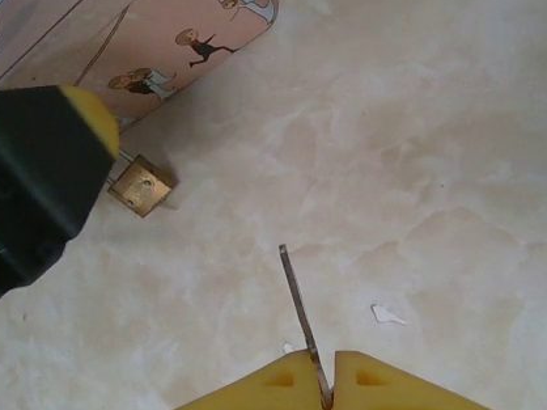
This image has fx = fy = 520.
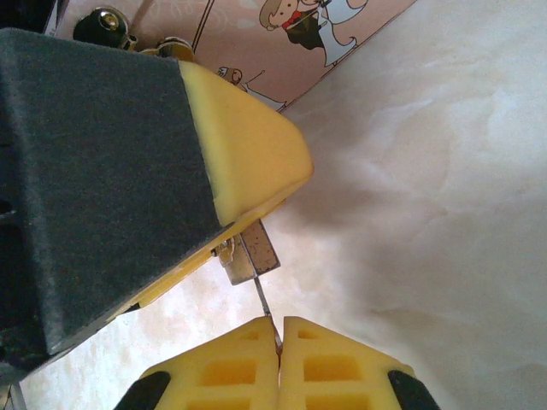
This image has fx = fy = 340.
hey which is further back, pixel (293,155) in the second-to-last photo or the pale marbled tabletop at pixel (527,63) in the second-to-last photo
pixel (293,155) in the second-to-last photo
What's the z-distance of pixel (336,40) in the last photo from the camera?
122 mm
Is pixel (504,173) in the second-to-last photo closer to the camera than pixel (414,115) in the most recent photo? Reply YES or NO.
NO
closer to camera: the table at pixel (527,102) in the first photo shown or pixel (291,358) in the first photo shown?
pixel (291,358) in the first photo shown
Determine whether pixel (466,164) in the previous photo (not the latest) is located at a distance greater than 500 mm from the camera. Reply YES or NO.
NO
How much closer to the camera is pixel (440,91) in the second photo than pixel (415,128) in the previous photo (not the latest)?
110 mm
